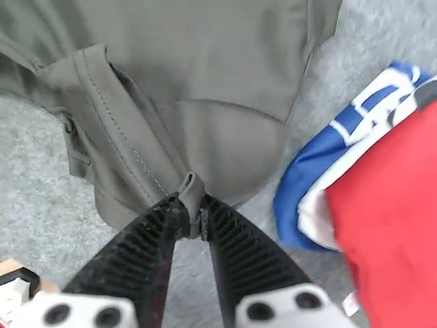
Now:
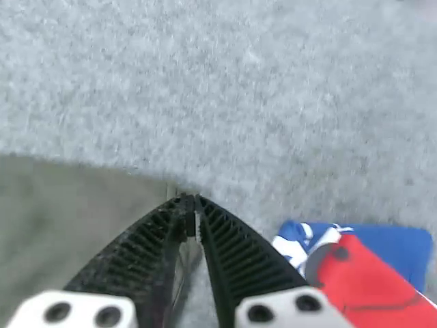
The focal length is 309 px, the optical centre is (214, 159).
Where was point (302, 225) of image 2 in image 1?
[412, 65]
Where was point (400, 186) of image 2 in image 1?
out of view
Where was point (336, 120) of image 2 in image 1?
out of view
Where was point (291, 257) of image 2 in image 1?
[396, 89]
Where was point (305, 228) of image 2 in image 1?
[414, 69]
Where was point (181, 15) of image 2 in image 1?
out of view
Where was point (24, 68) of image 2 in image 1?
out of view
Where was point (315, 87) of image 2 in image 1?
out of view
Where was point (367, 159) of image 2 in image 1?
out of view
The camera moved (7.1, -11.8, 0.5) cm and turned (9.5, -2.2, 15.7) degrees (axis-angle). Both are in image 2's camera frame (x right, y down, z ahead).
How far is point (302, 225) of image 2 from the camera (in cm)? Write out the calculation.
Same point in image 1: (412, 65)
Lens distortion: small
Without the rotation = (412, 65) rotated by (-9.5, 2.2, -15.7) degrees = (393, 67)
Shift in y = 67 - 225 = -158 px
Pixels from centre = 67 - 159 = -92 px
Depth = (focal length * move down - pixels from centre * move ahead) / shift = (309 * (-11.8) - (-92) * 0.5) / (-158) = (-3646.2 - (-46)) / (-158) = -3600.2 / (-158) = 22.8 cm
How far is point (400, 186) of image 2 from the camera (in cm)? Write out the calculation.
Same point in image 1: out of view, so can't triangulate
Depth by eye: about 26.6 cm
